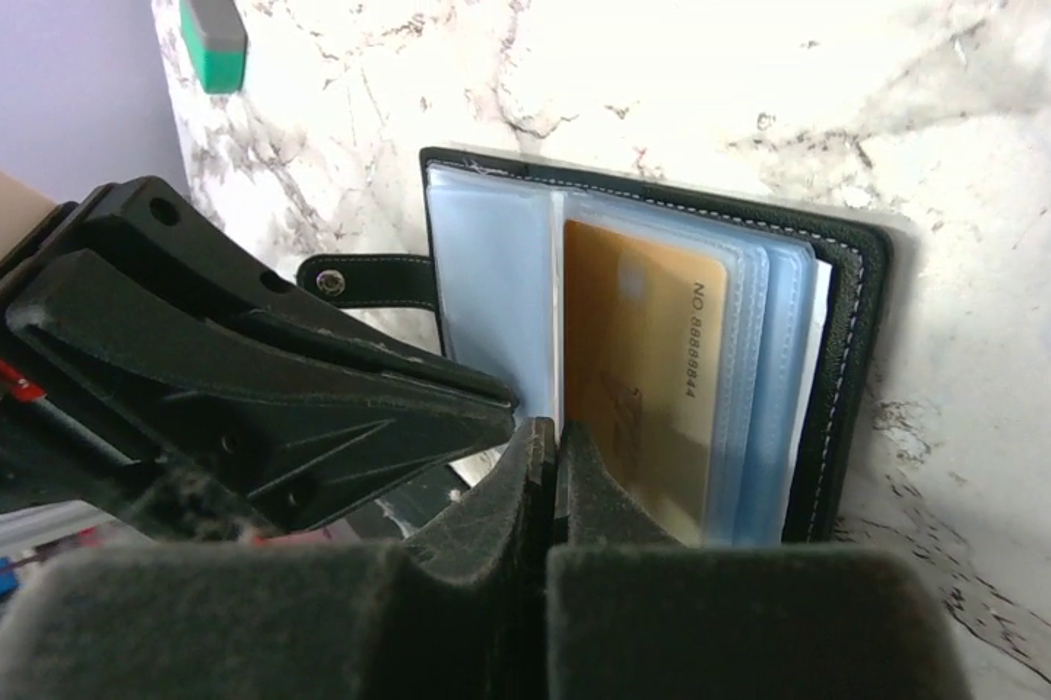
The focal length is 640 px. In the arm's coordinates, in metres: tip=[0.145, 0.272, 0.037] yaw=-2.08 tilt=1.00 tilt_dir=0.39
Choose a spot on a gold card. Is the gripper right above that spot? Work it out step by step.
Gold card: pixel (641, 285)
Where the gripper would land: (614, 414)
Error right in the image ~ 0.011 m
Error up in the image ~ 0.036 m
Image right, in the arm's axes = (cos(yaw), sin(yaw)) = (cos(-2.08), sin(-2.08)) = (-0.487, -0.873)
Image up, in the arm's axes = (-sin(yaw), cos(yaw)) = (0.873, -0.487)
Move = error right * image right + error up * image up = 0.011 * (-0.487, -0.873) + 0.036 * (0.873, -0.487) = (0.026, -0.027) m
Target = tip + move = (0.145, 0.272) + (0.026, -0.027) = (0.171, 0.245) m
Length of the move = sqrt(0.026**2 + (-0.027)**2) = 0.037 m
Lined up (within 0.02 m)? 0.037 >= 0.02, so no
